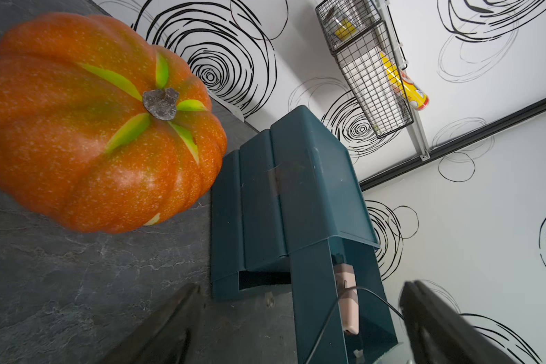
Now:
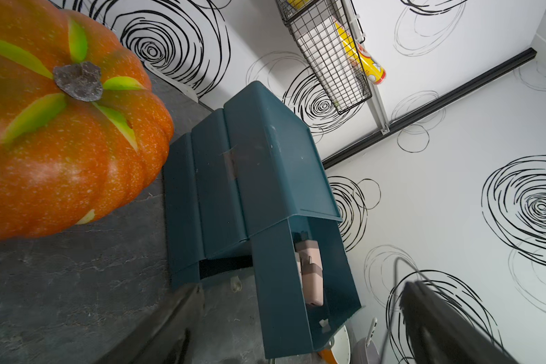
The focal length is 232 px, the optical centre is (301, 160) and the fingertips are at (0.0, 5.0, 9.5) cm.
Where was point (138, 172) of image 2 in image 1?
[197, 183]
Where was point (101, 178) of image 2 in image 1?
[169, 186]
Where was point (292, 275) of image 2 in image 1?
[330, 297]
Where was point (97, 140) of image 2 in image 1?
[170, 153]
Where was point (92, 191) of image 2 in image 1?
[162, 197]
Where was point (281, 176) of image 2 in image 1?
[323, 196]
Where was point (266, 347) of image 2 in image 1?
out of view
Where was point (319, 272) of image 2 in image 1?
[355, 298]
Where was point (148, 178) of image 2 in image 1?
[203, 188]
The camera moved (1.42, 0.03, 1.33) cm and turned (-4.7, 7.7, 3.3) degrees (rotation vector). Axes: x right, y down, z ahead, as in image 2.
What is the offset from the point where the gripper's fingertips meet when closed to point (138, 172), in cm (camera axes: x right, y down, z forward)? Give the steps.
Same point in image 1: (197, 183)
Lens distortion: small
With the camera's turn undone = (197, 183) rotated by (4.7, -7.7, -3.3) degrees = (159, 172)
Disparity in x = 159 − 138 = 21 px
Pixels from centre = 159 − 301 = -142 px
Depth = (focal length × move right − pixels from centre × move ahead) / disparity = (232 × 1.42 − (-142) × 1.33) / 21 = (329.44 − (-188.86)) / 21 = 518.3 / 21 = 24.7 cm
Right of the camera ≈ -17.5 cm
Down from the camera ≈ 1.2 cm
Offset = (right, down, depth) − fingertips = (-17.5, 1.2, 24.7) − (0.0, 5.0, 9.5) = (-17.5, -3.8, 15.2) cm
Between the fingers? no
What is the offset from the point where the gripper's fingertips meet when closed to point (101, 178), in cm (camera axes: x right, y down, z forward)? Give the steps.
Same point in image 1: (169, 186)
Lens distortion: small
With the camera's turn undone = (169, 186) rotated by (4.7, -7.7, -3.3) degrees = (127, 177)
Disparity in x = 127 − 101 = 26 px
Pixels from centre = 127 − 301 = -174 px
Depth = (focal length × move right − pixels from centre × move ahead) / disparity = (232 × 1.42 − (-174) × 1.33) / 26 = (329.44 − (-231.42)) / 26 = 560.86 / 26 = 21.6 cm
Right of the camera = (x − centre x) × depth / focal length = (101 − 301) × 21.6 / 232 = -18.6 cm
Down from the camera = (y − centre y) × depth / focal length = (178 − 160) × 21.6 / 232 = 1.7 cm
Offset = (right, down, depth) − fingertips = (-18.6, 1.7, 21.6) − (0.0, 5.0, 9.5) = (-18.6, -3.3, 12.1) cm
Between the fingers? no
